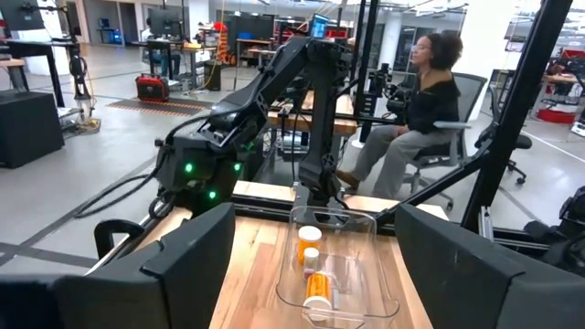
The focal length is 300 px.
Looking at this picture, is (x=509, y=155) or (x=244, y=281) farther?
(x=509, y=155)

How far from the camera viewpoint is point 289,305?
51.2cm

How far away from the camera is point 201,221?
88 mm

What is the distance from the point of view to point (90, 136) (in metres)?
3.650

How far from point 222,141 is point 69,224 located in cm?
223.8

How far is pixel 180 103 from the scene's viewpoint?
5.271 m

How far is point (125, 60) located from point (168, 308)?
6944 millimetres

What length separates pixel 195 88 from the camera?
5689 mm

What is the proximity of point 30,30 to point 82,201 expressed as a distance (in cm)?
247.8

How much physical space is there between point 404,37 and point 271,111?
3920mm

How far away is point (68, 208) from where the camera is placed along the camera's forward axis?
2.249 metres

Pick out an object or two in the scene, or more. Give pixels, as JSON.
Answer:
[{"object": "person", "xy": [425, 101]}]

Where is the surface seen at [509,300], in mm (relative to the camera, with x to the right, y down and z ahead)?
(44, 27, 60)

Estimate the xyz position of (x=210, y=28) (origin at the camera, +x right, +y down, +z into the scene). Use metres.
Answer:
(-1.412, -2.329, 4.966)

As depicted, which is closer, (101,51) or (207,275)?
(207,275)

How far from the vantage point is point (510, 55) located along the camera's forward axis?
460.7cm

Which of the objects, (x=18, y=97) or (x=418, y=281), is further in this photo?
(x=18, y=97)

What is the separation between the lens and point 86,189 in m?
2.533
